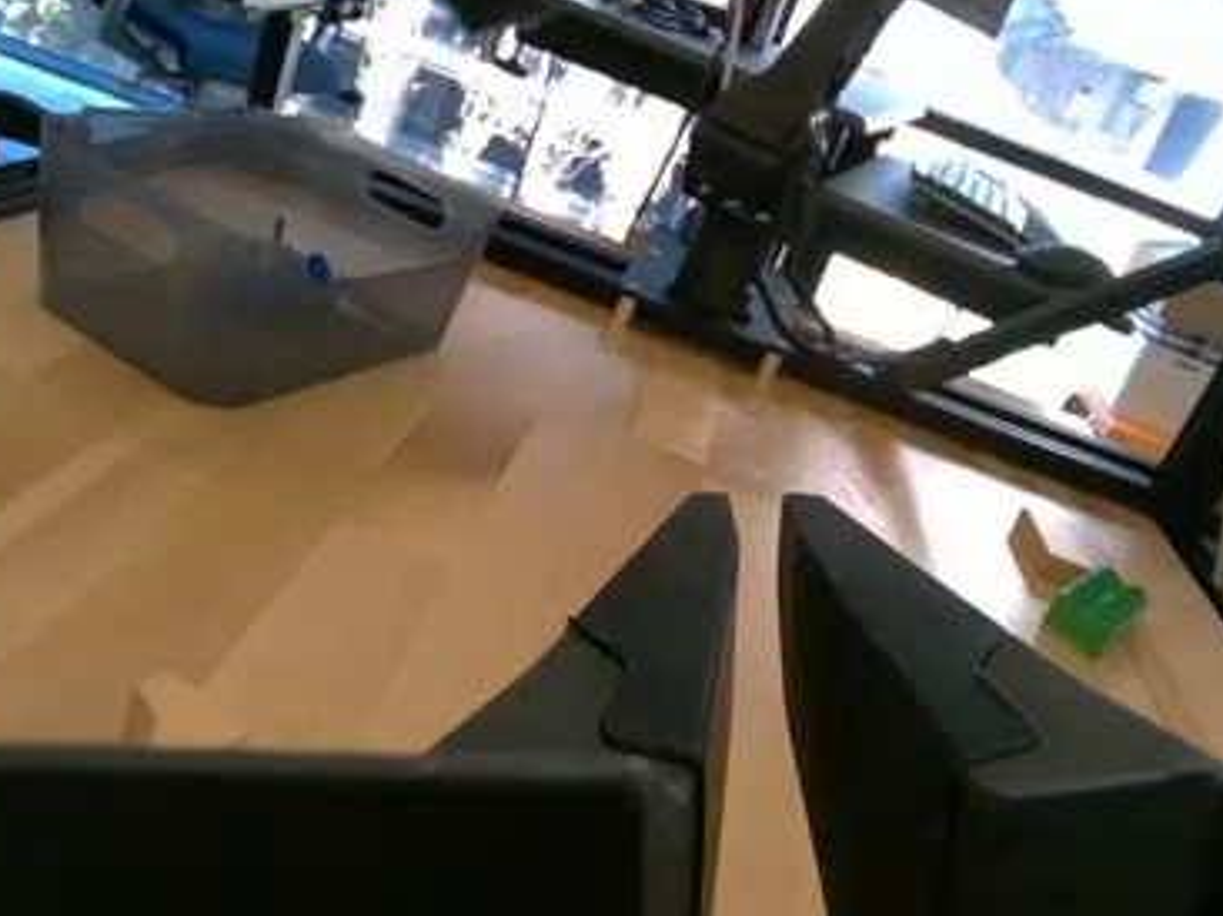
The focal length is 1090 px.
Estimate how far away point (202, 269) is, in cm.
45.4
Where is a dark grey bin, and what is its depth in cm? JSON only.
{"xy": [258, 255], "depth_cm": 45.8}
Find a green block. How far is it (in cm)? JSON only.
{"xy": [1097, 606], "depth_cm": 58.4}
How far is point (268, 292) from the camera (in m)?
0.468
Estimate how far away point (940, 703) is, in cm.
6.4
